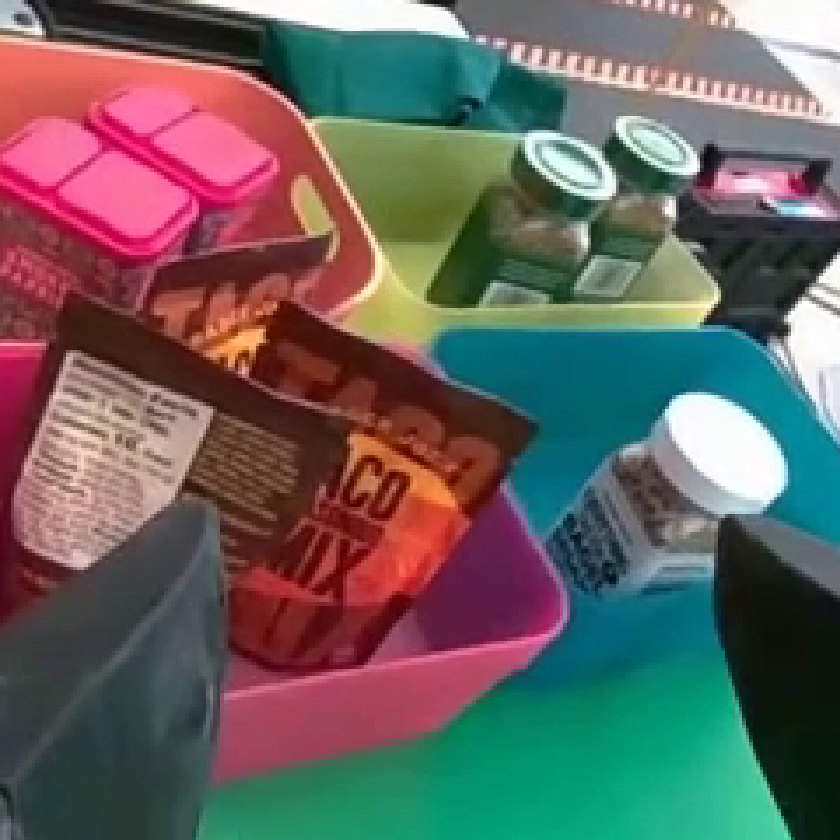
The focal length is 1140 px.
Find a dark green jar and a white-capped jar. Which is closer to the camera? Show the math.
Dark green jar: pixel (519, 253), depth ≈ 48.1 cm
White-capped jar: pixel (691, 477), depth ≈ 35.9 cm
Compare the depths: 35.9 < 48.1
Answer: white-capped jar
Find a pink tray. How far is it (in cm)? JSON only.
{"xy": [467, 617], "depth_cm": 38.1}
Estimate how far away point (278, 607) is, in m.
0.35
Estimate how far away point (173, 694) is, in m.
0.09
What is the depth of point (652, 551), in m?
0.37
